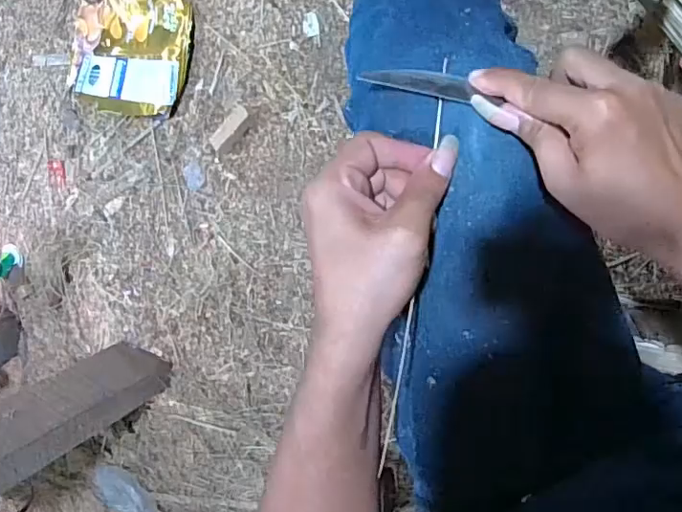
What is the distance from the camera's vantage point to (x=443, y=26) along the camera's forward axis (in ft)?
1.128

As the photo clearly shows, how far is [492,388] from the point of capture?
1.234 feet

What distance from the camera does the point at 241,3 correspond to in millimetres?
874

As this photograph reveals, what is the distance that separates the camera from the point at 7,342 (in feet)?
3.833

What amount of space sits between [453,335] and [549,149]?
0.451 ft

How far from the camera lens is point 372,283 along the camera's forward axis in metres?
0.325

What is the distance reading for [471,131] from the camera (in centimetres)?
33.8

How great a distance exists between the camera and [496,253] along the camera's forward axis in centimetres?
35.9

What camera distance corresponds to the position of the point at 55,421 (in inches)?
31.64

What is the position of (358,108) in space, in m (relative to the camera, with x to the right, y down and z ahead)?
(0.011, -0.102, 0.400)

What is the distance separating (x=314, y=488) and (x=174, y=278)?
0.711m

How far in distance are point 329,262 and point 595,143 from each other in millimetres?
158

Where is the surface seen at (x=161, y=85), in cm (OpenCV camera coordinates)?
(-30.9, -27.4, 93.0)

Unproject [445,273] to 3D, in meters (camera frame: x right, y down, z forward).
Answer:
(0.065, 0.011, 0.366)

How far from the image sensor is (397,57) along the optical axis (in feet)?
1.133

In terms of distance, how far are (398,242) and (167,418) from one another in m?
0.875
